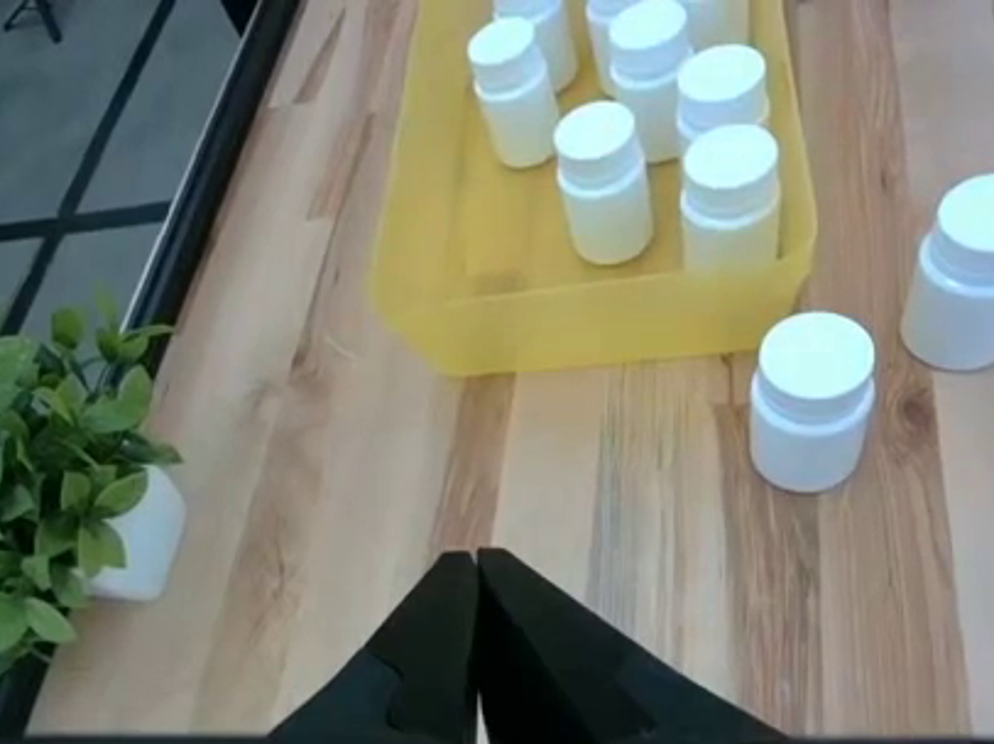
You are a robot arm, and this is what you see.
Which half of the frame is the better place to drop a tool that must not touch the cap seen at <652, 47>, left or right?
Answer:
left
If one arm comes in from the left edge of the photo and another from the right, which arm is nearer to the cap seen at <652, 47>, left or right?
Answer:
right
